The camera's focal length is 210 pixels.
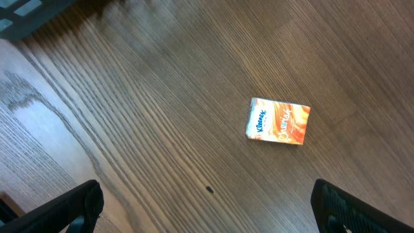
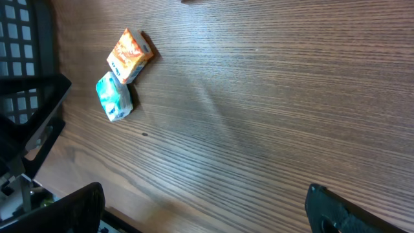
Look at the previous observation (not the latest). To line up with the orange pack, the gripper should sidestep right.
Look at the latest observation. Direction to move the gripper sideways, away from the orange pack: right.
